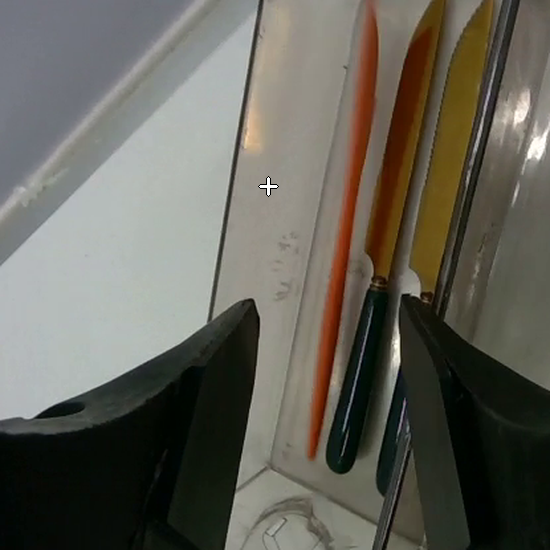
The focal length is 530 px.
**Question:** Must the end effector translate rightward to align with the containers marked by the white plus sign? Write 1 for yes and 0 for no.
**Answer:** 0

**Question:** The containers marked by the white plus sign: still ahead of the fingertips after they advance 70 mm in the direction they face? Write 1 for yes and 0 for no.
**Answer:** 1

